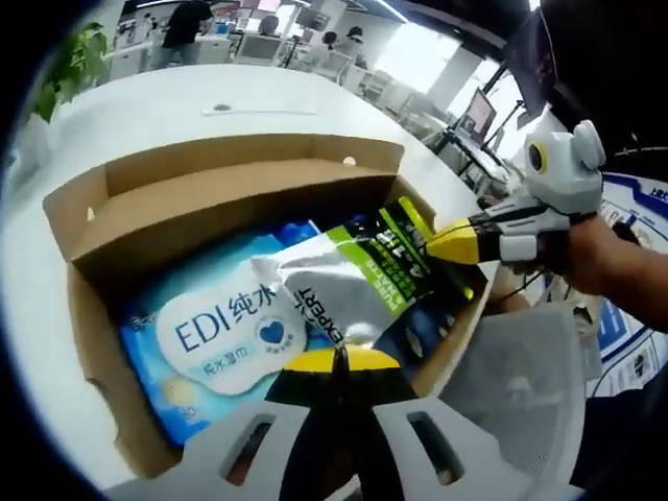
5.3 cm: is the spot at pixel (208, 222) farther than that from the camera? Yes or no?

Yes.

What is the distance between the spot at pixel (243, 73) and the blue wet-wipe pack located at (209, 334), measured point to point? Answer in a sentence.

The distance of the spot at pixel (243, 73) from the blue wet-wipe pack located at (209, 334) is about 87 cm.

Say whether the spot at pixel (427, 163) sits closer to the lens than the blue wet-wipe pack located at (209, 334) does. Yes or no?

No.

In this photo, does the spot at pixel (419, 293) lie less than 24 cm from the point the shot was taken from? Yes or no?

Yes.

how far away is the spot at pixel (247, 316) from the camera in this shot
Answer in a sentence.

The depth of the spot at pixel (247, 316) is 12 cm.

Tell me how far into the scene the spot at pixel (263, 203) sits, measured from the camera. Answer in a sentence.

Along the camera's viewing axis, the spot at pixel (263, 203) is 14 cm out.

